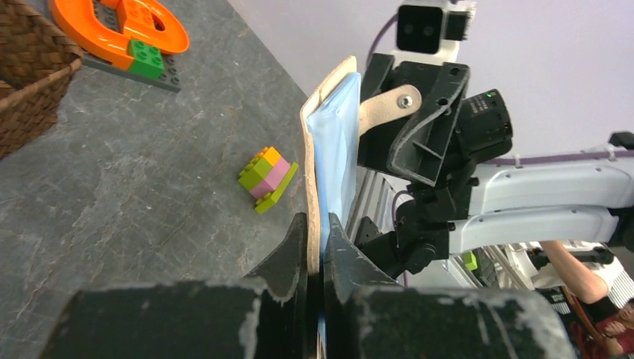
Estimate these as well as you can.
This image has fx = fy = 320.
Tell me how far into the scene the spot at (582, 36) sits, measured from the camera. Answer: Looks like 21.8 inches.
i need the depth for the spot at (146, 202) Answer: Estimated at 11.7 inches.
Find the distance between the spot at (204, 37) and the camera. Answer: Looks like 20.0 inches.
What is the distance between the spot at (126, 248) and the spot at (146, 202), measured point to point? Answer: roughly 1.9 inches
